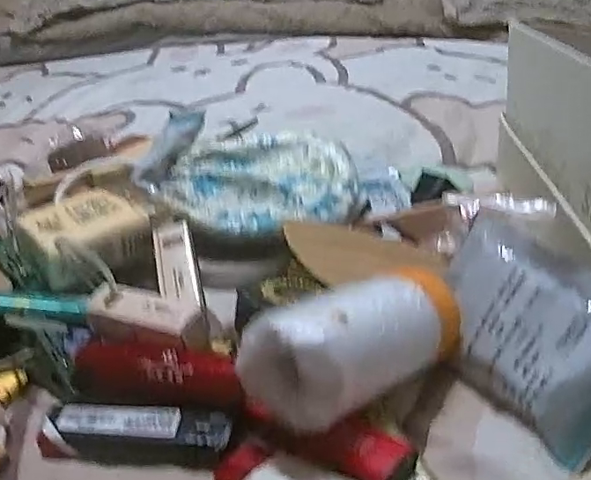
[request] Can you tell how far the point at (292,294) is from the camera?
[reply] About 24 centimeters
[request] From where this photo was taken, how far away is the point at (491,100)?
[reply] About 55 centimeters
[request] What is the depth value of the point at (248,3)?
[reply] About 88 centimeters
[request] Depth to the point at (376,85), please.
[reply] About 59 centimeters
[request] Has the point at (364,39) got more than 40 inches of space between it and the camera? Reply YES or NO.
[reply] NO
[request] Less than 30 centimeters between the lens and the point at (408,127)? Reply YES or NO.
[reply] NO
